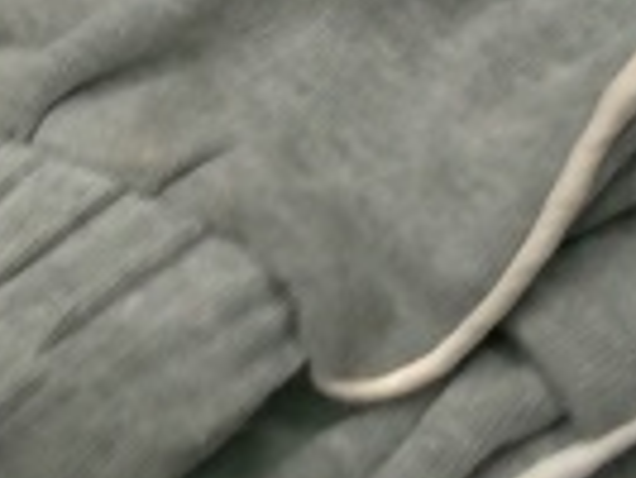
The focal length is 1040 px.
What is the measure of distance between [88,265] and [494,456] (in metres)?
0.047

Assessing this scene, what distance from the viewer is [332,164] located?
0.117 metres

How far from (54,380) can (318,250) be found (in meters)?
0.029

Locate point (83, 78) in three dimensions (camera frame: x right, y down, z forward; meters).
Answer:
(-0.030, -0.020, 0.132)

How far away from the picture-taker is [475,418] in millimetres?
106

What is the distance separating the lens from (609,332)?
0.337 feet

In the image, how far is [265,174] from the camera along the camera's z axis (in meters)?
0.116

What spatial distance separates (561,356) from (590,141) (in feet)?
0.070

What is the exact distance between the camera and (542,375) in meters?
0.105

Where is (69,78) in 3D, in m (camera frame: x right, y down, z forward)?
(-0.031, -0.020, 0.132)

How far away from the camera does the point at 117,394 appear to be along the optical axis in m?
0.100

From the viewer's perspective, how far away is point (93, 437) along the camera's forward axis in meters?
0.097

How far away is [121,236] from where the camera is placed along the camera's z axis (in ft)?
0.373

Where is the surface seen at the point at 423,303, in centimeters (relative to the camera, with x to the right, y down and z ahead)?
(1.1, 0.7, 10.8)

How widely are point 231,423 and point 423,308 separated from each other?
0.023m

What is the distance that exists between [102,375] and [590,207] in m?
0.052

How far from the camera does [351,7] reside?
0.125 meters

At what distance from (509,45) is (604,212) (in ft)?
0.078
